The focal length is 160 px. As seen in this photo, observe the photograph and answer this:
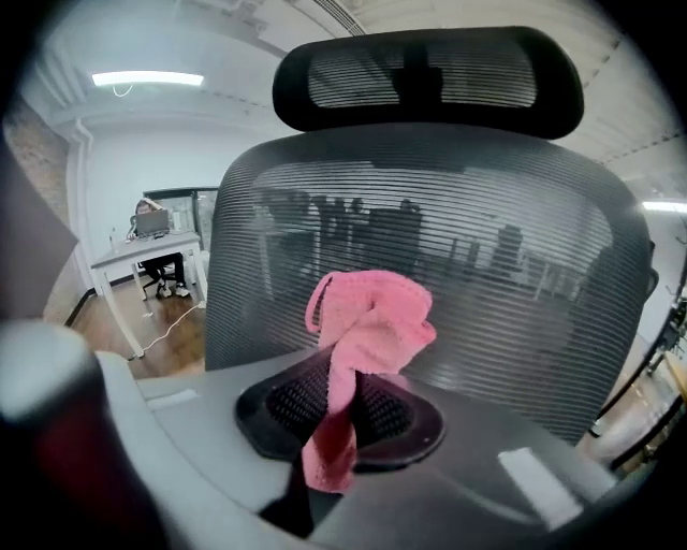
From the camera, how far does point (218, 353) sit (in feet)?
0.557

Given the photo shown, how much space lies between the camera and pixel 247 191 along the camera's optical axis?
0.553ft

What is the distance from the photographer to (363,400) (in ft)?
0.276

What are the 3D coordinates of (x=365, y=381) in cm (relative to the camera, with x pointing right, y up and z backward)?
(1.2, -6.5, -8.4)

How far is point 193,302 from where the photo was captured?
53.20 inches

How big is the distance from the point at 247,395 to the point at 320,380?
1.79 inches

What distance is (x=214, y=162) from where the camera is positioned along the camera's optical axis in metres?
2.132

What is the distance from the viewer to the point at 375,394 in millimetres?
75

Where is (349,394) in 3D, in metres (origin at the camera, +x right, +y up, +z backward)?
(0.003, -0.078, -0.088)

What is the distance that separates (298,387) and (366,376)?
0.038 metres

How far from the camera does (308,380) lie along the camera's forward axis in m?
0.074

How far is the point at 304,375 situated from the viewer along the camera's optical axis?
0.231 feet

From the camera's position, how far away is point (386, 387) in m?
0.070

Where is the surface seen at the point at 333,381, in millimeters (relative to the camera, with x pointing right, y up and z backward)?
(-7, -69, -90)
